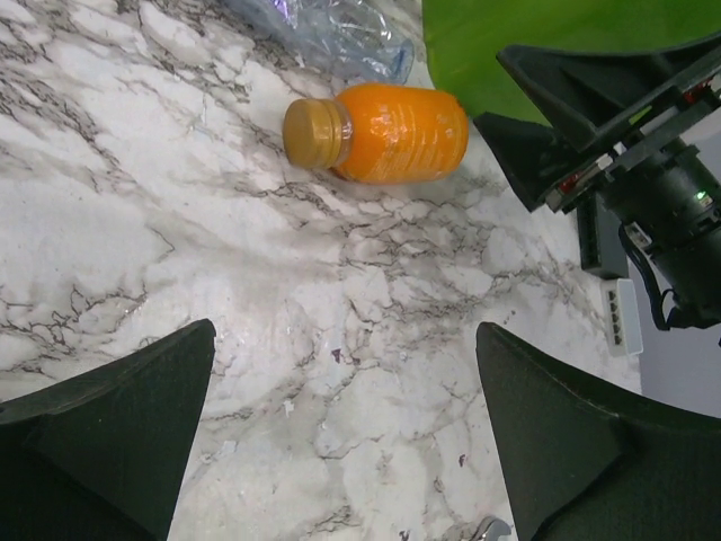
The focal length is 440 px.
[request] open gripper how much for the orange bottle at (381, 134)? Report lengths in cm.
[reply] 5.9
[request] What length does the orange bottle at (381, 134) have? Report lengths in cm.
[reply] 12.3
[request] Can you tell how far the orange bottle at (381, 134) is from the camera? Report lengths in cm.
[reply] 26.0
